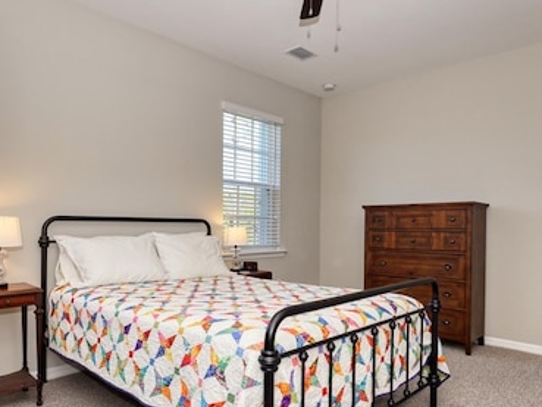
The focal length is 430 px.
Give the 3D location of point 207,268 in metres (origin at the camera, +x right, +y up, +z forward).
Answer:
(-0.54, -0.54, 3.52)

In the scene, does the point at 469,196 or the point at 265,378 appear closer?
the point at 265,378

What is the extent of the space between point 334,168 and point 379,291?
11.6 feet

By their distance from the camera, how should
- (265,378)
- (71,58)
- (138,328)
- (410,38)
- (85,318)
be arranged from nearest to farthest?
(265,378) → (138,328) → (85,318) → (71,58) → (410,38)

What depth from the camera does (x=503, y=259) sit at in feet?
14.7

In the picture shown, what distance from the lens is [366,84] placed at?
210 inches

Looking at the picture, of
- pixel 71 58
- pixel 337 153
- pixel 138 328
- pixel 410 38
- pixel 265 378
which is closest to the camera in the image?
pixel 265 378

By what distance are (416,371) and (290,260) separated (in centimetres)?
268

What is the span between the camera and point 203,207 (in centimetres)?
422

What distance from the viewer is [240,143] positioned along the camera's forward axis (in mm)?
4715

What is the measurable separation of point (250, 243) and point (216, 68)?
1.85 metres

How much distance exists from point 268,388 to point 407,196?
3959 mm

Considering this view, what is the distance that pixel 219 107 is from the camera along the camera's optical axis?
4434 millimetres

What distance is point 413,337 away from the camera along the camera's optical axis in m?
2.57

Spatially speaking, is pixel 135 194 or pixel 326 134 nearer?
pixel 135 194

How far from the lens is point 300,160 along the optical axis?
5429 millimetres

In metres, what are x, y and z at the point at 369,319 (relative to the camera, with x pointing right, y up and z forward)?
(0.48, -0.58, 2.16)

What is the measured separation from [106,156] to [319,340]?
2.45m

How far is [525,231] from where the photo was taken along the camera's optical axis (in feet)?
14.3

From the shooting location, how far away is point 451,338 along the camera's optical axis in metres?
4.12

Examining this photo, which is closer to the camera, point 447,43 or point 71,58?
point 71,58

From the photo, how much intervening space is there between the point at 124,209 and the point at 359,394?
7.82 ft

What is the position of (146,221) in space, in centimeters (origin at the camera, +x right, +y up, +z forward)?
(-109, -16, 364)
